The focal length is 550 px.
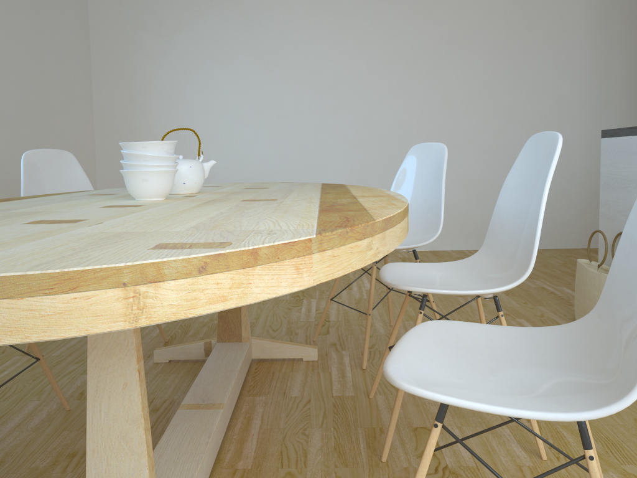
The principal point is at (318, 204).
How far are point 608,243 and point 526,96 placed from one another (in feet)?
8.37

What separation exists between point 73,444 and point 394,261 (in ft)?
10.3

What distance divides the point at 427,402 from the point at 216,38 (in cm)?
387

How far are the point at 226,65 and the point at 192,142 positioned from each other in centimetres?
75

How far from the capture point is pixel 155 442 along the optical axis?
64.4 inches

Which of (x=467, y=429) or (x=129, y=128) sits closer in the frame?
(x=467, y=429)

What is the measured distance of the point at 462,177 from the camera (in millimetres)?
4915

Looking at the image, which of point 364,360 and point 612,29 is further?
point 612,29

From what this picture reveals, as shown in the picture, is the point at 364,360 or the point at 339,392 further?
the point at 364,360

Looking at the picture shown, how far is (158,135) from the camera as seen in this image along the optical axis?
16.1 ft

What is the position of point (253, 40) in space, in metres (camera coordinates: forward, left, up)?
(4.84, 0.57, 1.44)

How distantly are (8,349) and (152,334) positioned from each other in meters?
0.62

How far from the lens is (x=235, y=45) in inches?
191

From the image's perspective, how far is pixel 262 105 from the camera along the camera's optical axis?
488cm

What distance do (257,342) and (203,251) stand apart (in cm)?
174

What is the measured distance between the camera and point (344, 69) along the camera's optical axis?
4.85m

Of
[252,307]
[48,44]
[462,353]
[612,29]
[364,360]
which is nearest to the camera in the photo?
[462,353]

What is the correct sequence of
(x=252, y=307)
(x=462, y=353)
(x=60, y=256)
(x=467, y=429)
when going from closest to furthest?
1. (x=60, y=256)
2. (x=462, y=353)
3. (x=467, y=429)
4. (x=252, y=307)

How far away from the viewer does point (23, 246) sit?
672mm

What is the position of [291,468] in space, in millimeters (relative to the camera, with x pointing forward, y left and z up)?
(1482, 73, -712)

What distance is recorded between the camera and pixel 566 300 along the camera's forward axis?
3.17 metres

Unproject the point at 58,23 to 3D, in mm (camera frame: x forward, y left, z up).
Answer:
(4279, 2018, 1400)

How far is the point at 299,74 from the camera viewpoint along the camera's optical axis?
486cm
